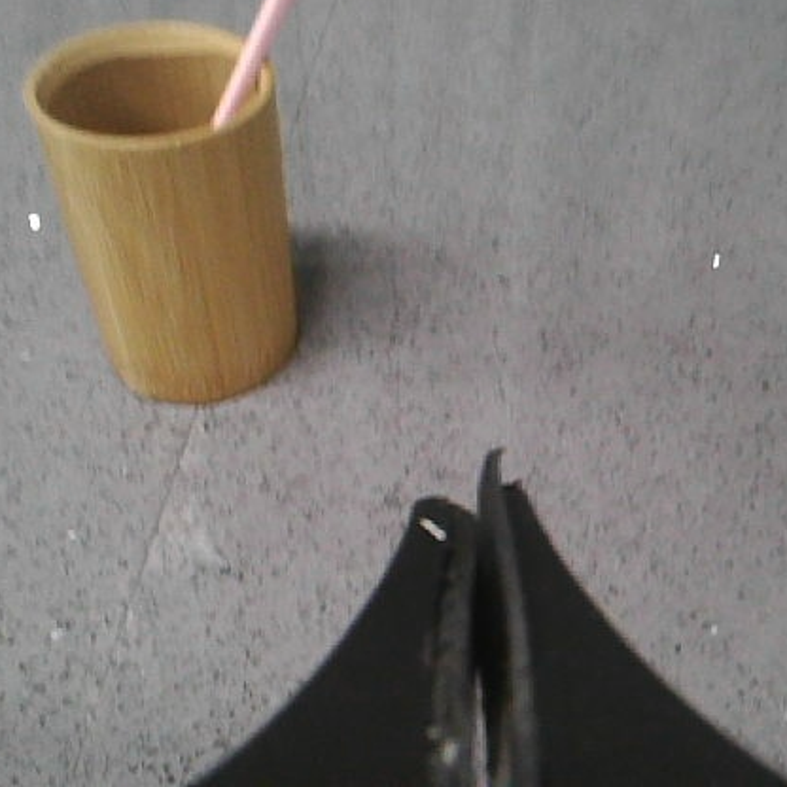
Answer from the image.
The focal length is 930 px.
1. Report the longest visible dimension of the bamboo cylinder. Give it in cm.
close to 15 centimeters
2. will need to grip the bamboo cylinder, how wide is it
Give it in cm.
I'd say 8 centimeters.
